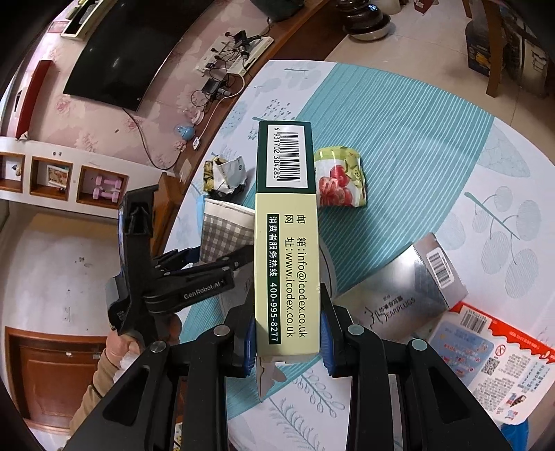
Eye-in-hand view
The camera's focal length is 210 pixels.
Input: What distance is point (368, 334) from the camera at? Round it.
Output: The camera is 7 cm from point (368, 334).
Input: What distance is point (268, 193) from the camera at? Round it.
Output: The camera is 10 cm from point (268, 193).
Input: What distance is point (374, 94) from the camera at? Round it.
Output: The camera is 18 cm from point (374, 94).
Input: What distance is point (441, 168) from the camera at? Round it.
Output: The camera is 14 cm from point (441, 168).
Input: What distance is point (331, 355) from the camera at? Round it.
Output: The camera is 7 cm from point (331, 355).
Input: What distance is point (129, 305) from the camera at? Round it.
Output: The camera is 12 cm from point (129, 305).
